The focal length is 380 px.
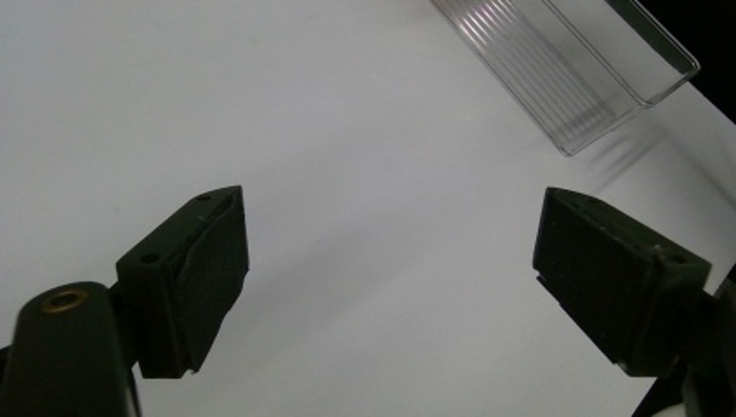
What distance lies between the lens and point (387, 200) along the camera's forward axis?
0.832 ft

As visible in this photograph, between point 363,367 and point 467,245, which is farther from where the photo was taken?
point 467,245

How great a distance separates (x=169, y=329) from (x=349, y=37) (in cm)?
28.8

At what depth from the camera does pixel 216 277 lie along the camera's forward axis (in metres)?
0.082

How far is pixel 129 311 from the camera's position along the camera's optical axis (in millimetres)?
68

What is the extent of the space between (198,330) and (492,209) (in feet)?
0.777

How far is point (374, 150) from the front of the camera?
0.877ft

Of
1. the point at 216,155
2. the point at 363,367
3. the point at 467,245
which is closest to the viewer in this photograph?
the point at 363,367

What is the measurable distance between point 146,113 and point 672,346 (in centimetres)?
26.5

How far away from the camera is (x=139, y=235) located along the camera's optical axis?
0.658 feet

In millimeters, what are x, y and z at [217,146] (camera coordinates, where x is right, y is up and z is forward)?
(-94, 39, 235)

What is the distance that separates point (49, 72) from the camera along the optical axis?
0.732 feet

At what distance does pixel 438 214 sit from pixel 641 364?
0.189 meters

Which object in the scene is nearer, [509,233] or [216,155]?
[216,155]

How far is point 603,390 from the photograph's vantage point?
24.1cm

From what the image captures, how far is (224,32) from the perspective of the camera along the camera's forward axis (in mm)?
272

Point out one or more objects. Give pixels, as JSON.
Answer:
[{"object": "tray", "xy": [575, 72]}]

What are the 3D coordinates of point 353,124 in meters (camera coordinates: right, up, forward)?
(-0.011, 0.061, 0.271)
